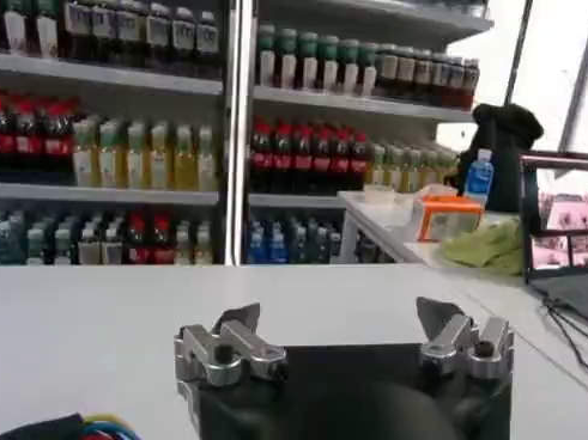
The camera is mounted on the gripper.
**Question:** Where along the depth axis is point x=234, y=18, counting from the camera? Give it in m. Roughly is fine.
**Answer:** ~1.13 m

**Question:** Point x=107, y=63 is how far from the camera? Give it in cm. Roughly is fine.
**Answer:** ~126 cm

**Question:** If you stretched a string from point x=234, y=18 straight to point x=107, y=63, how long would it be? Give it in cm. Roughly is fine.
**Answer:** ~43 cm

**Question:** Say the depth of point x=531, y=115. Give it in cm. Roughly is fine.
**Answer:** ~133 cm

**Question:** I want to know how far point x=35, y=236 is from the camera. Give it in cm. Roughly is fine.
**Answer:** ~130 cm

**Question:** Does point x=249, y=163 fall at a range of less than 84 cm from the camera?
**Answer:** no

